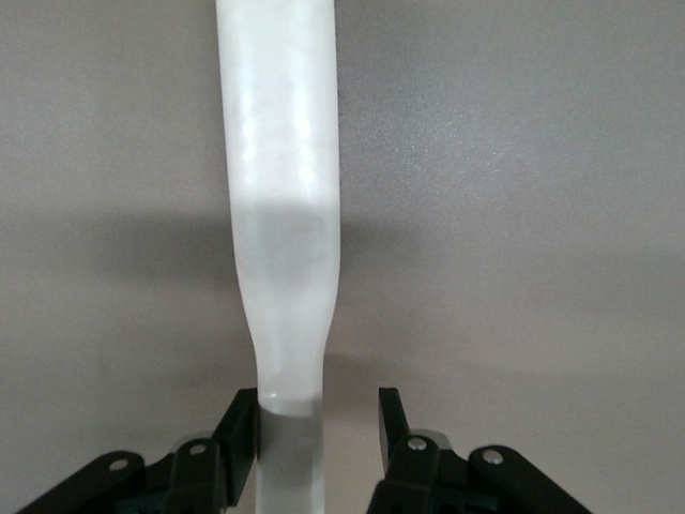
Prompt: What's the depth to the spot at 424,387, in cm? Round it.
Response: 20 cm

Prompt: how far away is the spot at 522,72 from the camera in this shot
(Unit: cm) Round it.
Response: 18 cm

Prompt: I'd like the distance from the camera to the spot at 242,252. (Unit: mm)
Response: 147 mm

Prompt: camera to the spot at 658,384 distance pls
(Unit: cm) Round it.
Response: 20 cm

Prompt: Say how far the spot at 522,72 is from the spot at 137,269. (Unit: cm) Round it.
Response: 19 cm

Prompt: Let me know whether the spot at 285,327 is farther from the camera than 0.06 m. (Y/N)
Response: Y

